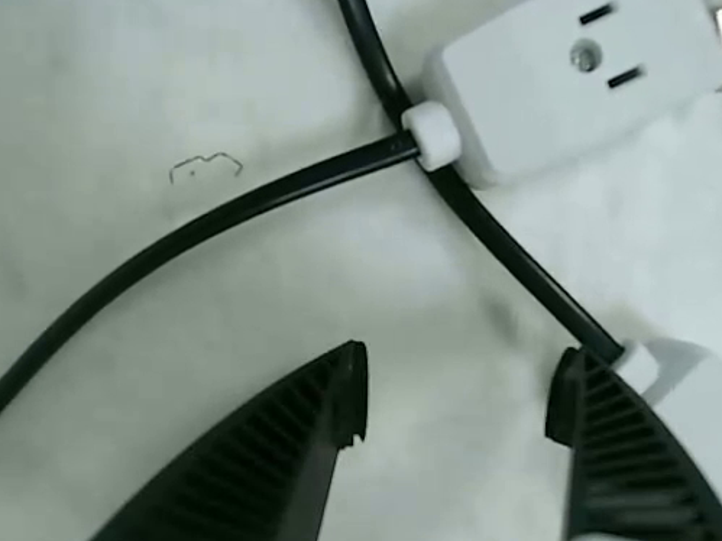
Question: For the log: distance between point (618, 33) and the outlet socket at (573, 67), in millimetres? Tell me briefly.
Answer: Straight-line distance, point (618, 33) to the outlet socket at (573, 67): 10 mm.

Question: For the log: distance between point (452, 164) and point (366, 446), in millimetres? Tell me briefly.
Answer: Straight-line distance, point (452, 164) to point (366, 446): 61 mm.

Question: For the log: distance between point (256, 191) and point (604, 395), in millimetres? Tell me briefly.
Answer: Straight-line distance, point (256, 191) to point (604, 395): 71 mm.

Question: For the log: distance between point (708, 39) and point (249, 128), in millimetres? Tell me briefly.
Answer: Straight-line distance, point (708, 39) to point (249, 128): 88 mm.

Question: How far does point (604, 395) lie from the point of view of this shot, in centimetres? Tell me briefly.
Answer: Looking through the camera, point (604, 395) is about 11.0 cm away.

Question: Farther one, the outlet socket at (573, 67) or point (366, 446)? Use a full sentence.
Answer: Of the outlet socket at (573, 67) and point (366, 446), the one with the larger depth is point (366, 446).

